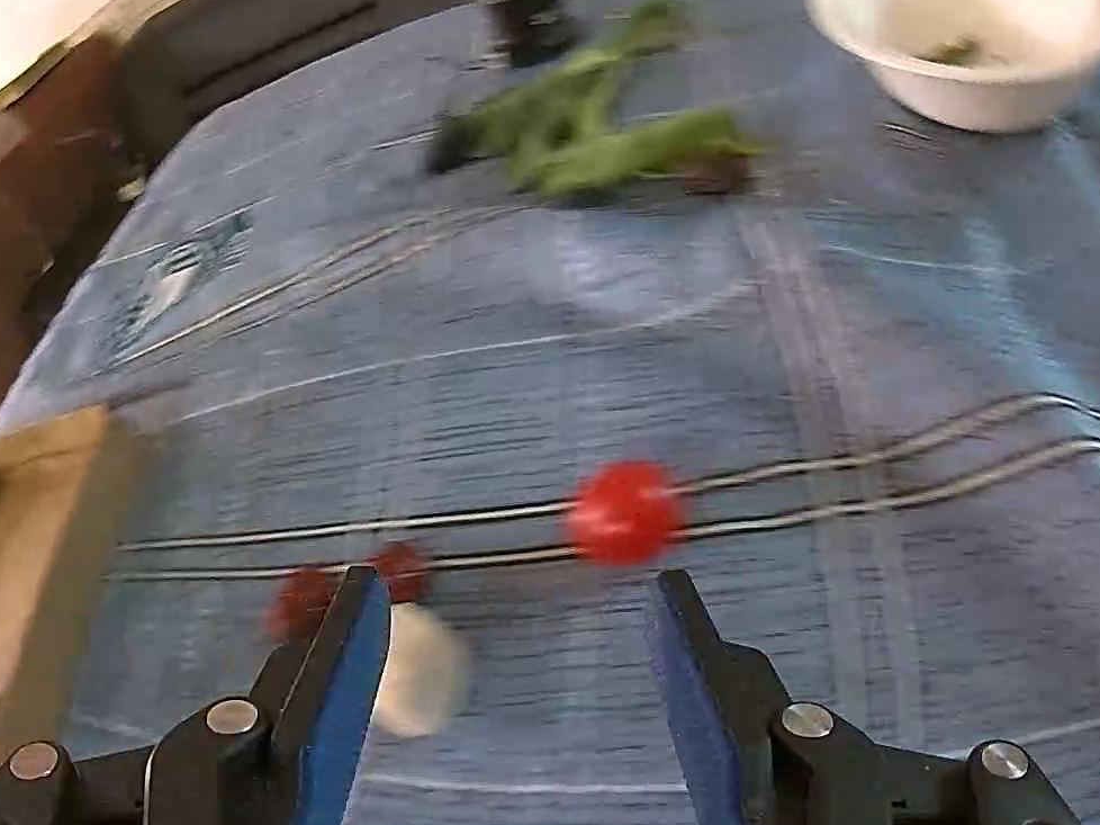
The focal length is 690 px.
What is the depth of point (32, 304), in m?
1.325
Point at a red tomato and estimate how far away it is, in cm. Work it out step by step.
Pixel: (625, 513)
Edge pixels: (566, 513), (683, 513)
Apparent span = 683 - 566 = 117 px
True span ≈ 3.3 cm
Depth = focal length · true span / apparent span = 690 · 3.3 / 117 = 19.5 cm
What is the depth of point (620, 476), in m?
0.189
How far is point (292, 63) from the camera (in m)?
1.302
